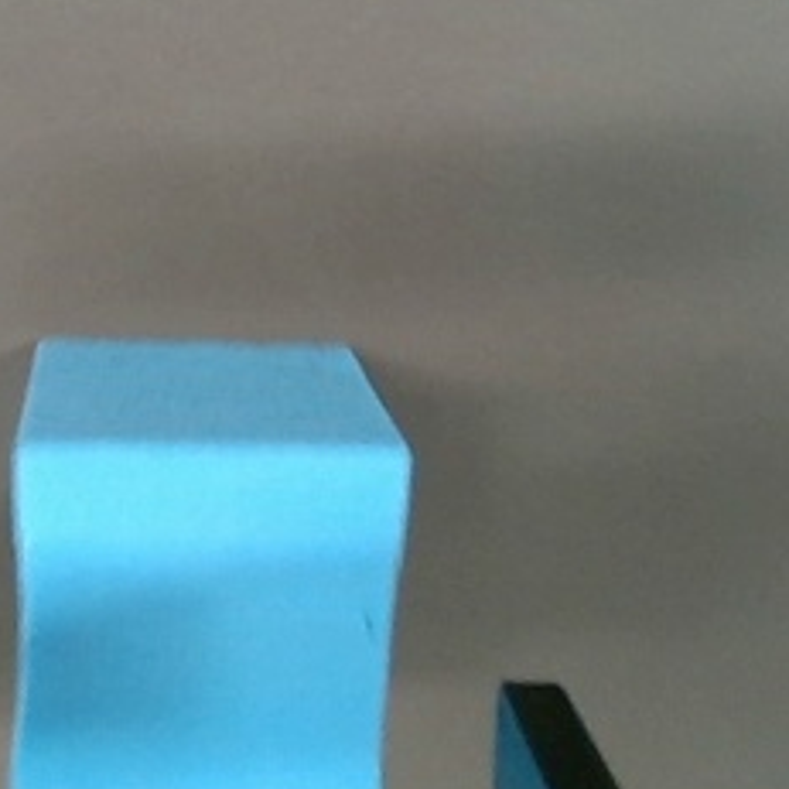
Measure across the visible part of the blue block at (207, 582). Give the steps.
Real span ≈ 5.7 cm
Edge pixels: (17, 580), (396, 584)
Span in pixels = √((396 - 17)² + (584 - 580)²) = 379 px
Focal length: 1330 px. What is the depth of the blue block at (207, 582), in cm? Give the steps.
Depth = focal length × real span / span in pixels = 1330 × 5.7 / 379 = 20.0 cm
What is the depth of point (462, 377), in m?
0.266
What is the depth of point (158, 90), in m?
0.252
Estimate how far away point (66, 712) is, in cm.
20.0
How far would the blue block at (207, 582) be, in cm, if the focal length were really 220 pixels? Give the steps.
Depth = focal length × real span / span in pixels = 220 × 5.7 / 379 = 3.3 cm
